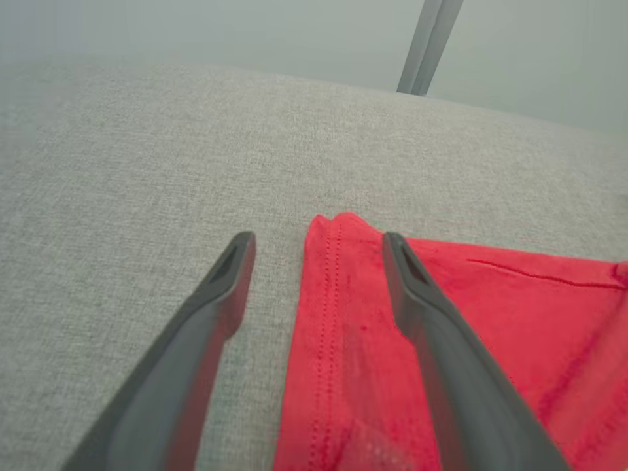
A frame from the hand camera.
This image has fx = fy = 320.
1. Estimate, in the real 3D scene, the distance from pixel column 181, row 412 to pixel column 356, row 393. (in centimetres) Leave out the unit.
8.0
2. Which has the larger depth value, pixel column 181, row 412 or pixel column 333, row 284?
pixel column 333, row 284
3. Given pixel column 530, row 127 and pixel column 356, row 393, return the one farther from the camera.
pixel column 530, row 127
